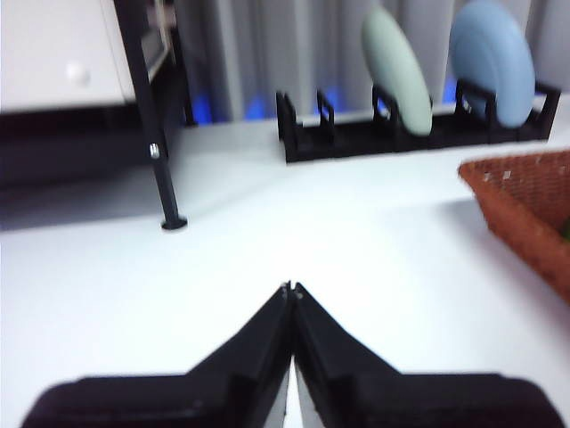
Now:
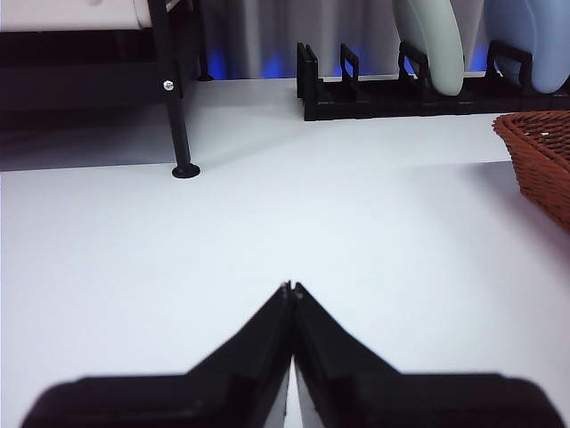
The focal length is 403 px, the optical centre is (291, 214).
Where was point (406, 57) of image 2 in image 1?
[379, 99]
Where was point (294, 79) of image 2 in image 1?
[275, 123]
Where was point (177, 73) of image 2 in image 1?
[162, 137]
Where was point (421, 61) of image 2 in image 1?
[392, 105]
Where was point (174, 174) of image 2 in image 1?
[162, 226]
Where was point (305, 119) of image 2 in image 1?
[287, 161]
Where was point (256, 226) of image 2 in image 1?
[242, 277]
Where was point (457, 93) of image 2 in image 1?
[427, 133]
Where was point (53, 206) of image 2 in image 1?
[48, 267]
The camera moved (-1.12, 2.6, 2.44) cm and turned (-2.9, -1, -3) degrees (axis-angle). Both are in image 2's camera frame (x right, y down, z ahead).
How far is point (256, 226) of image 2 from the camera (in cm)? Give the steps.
In image 1: (242, 277)
Lens distortion: small
Corrected for the turn = (242, 277) rotated by (2.9, 1, 3) degrees = (247, 254)
Parallax in y = 254 - 226 = 28 px
Pixels from centre = 254 - 214 = 40 px
Depth = (focal length * move down - pixels from centre * move ahead) / parallax = (403 * 2.6 - 40 * 2.44) / 28 = (1047.8 - 97.6) / 28 = 950.2 / 28 = 33.9 cm
